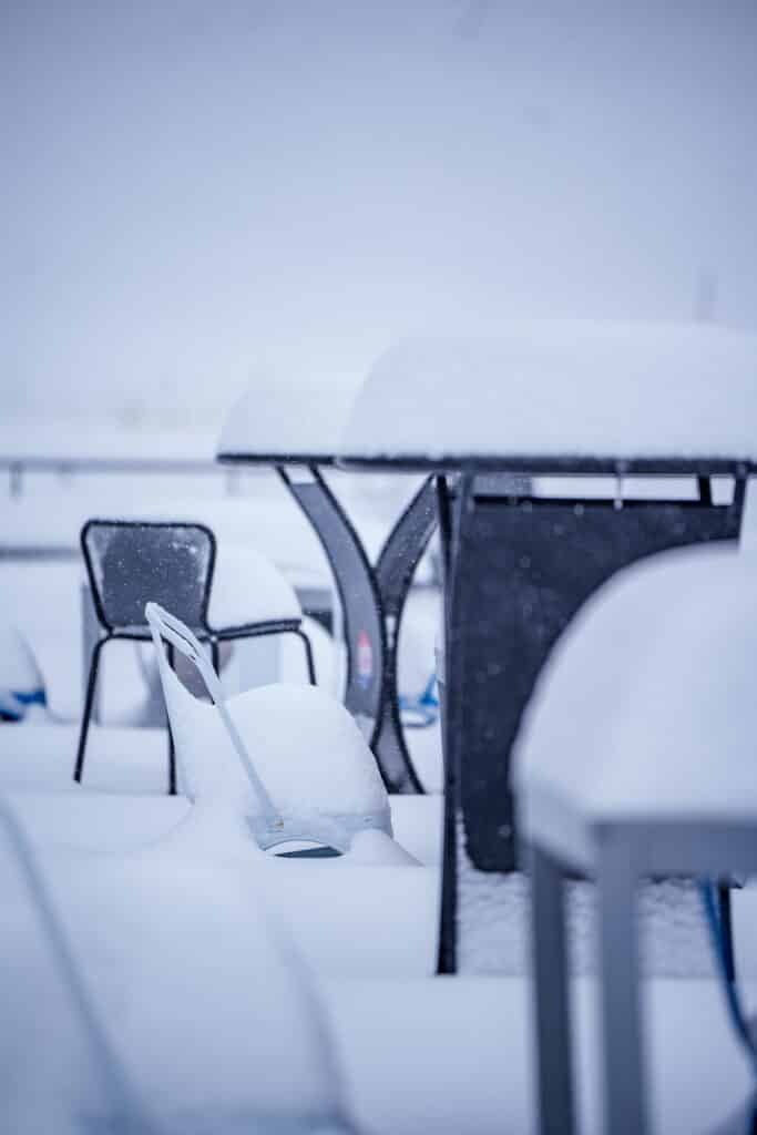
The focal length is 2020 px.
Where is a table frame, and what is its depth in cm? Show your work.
Position in the image: (528, 634)
Opposite edges: (441, 971), (592, 471)
Size in the image = sqrt((592 - 441)^2 + (971 - 471)^2) = 522 px
True size: about 91.2 cm
Distance = focal length * true size / size in the image = 2020 * 91.2 / 522 = 352.9 cm
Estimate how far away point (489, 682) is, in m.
3.532
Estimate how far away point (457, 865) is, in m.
3.558
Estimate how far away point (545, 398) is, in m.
3.421
